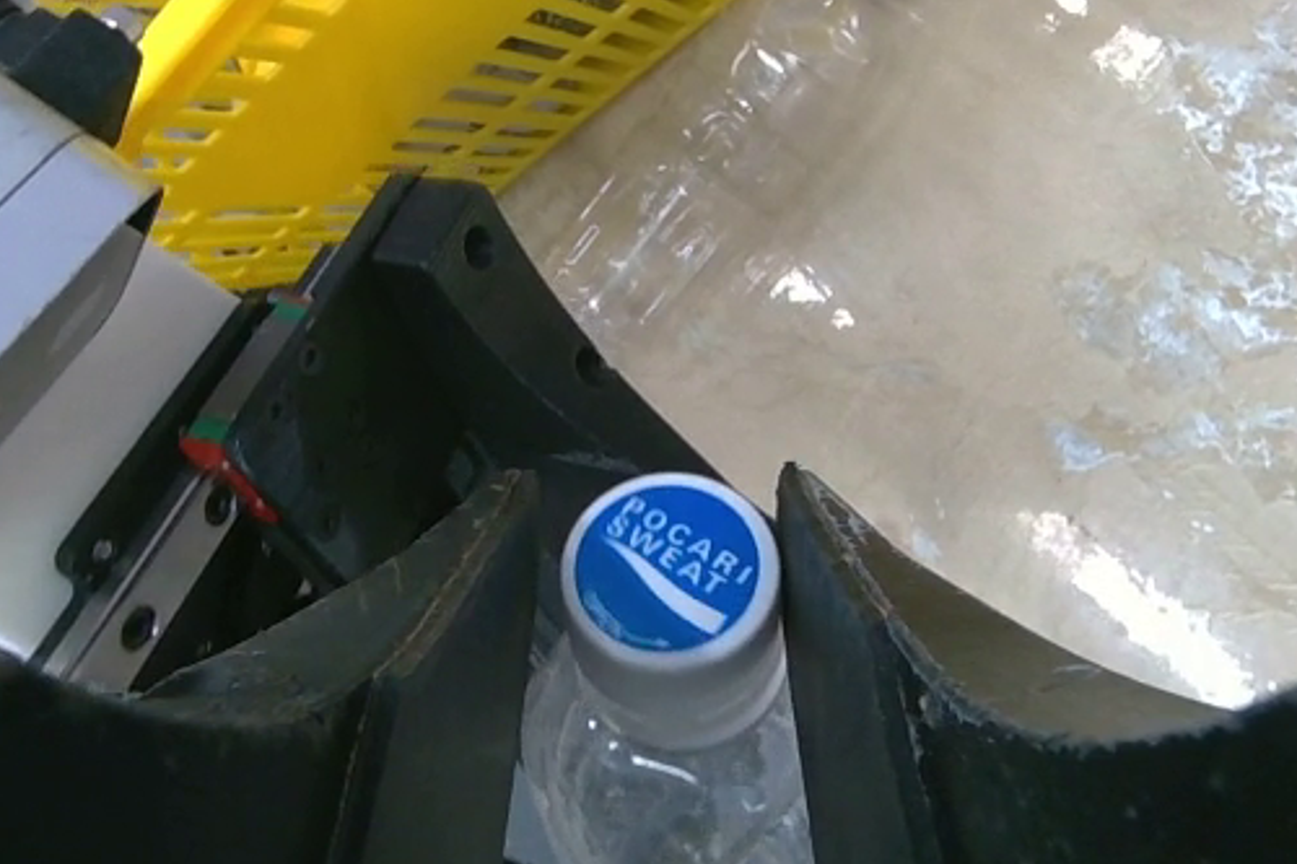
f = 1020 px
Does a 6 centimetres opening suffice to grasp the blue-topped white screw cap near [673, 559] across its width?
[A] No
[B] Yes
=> [B] Yes
